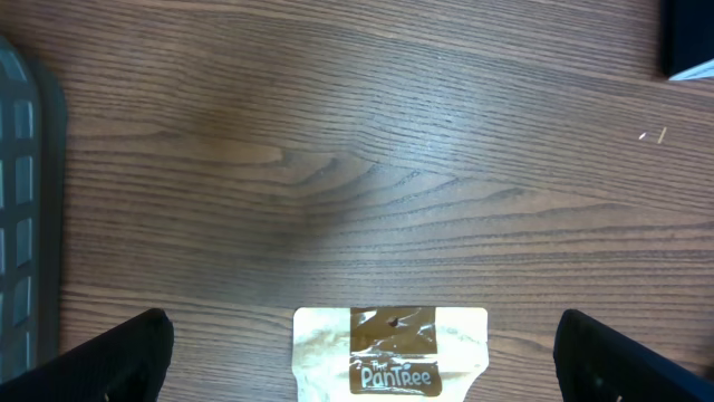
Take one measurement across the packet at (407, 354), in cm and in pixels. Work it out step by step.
True size ≈ 15.8 cm
Edges: (292, 354), (486, 354)
Size in pixels = 486 - 292 = 194 px
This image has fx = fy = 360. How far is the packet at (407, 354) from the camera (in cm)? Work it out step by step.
Distance from the camera = focal length * true size / size in pixels = 360 * 15.8 / 194 = 29.3 cm
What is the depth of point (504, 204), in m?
0.283
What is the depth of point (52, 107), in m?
0.232
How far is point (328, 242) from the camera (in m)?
0.277
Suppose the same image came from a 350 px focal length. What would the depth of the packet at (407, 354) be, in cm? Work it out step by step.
Distance from the camera = focal length * true size / size in pixels = 350 * 15.8 / 194 = 28.5 cm
